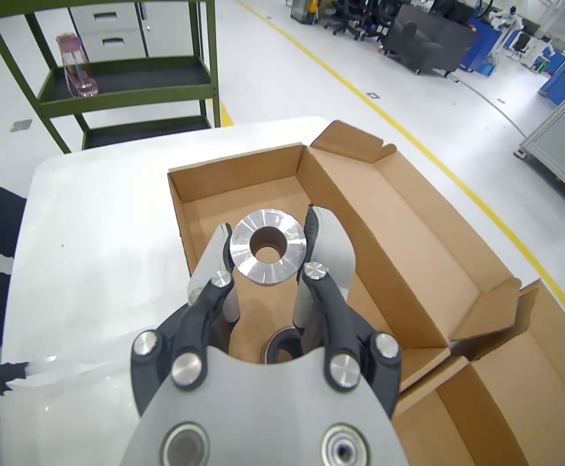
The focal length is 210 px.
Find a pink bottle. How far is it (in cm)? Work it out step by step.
Pixel: (77, 73)
Opposite edges: (64, 69), (87, 62)
Size in pixels = √((87 − 64)² + (69 − 62)²) = 24 px
Real size ≈ 8.6 cm
Distance from the camera = focal length × real size ÷ size in pixels = 210 × 8.6 ÷ 24 = 75.2 cm
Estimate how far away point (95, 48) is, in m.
1.18
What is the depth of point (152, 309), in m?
0.25
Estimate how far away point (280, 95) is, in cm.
175.0
